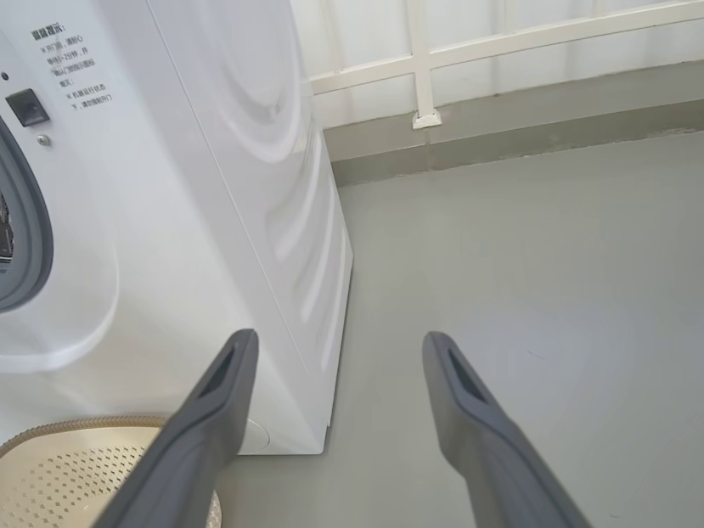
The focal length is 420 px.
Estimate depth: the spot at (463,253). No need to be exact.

0.74 meters.

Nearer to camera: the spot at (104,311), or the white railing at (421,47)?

The spot at (104,311).

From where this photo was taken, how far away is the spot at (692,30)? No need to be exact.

0.95 meters.

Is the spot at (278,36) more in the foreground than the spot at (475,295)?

Yes.

